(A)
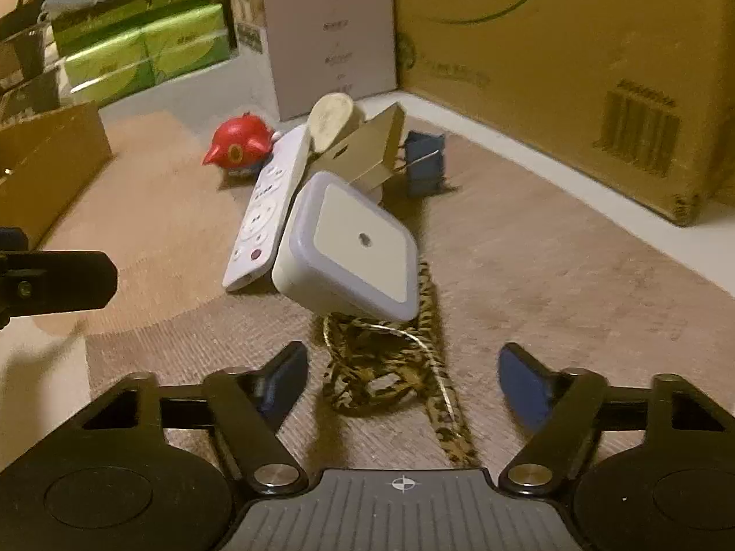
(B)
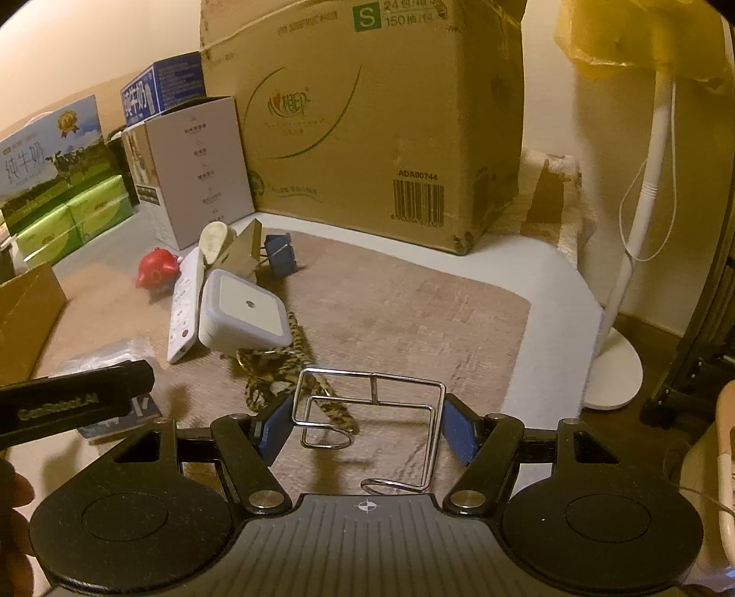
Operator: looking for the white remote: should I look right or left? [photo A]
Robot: Left
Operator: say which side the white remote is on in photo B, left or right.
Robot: Left
